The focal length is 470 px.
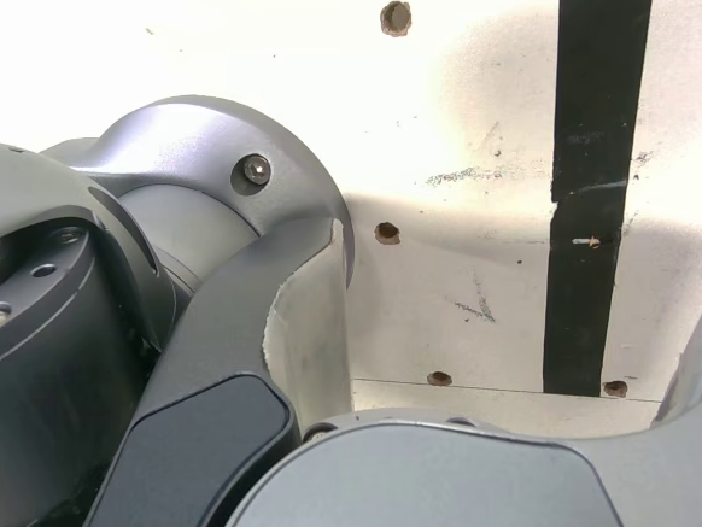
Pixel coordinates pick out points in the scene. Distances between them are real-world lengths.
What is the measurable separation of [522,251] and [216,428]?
0.394 feet

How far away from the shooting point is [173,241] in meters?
0.125

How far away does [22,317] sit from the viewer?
0.228 feet

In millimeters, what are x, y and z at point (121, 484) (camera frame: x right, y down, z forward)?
(-30, 29, 61)

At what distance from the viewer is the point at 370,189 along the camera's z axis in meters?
0.157

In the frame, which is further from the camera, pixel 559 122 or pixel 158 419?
pixel 559 122

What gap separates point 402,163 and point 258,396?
9.9 centimetres

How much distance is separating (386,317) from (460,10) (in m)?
0.108

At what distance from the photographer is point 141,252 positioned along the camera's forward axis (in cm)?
9.5

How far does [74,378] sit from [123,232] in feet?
0.093

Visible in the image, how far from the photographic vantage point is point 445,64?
0.429 feet

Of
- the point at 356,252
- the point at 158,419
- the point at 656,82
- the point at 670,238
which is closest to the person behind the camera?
the point at 158,419

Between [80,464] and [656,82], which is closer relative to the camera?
[80,464]

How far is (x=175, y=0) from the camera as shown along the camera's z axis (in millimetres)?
138

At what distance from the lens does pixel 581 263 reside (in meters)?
0.153

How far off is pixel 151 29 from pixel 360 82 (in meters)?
0.068

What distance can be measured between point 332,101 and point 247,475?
0.113m

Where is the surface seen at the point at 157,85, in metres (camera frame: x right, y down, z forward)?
(-0.064, -0.059, 0.154)

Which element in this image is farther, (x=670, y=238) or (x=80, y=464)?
(x=670, y=238)

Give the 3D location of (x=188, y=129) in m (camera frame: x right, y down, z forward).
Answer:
(-0.050, -0.041, 0.144)

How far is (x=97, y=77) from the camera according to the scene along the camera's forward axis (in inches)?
6.20

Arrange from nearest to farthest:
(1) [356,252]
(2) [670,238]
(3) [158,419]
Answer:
(3) [158,419] → (2) [670,238] → (1) [356,252]

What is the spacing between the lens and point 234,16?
137 mm
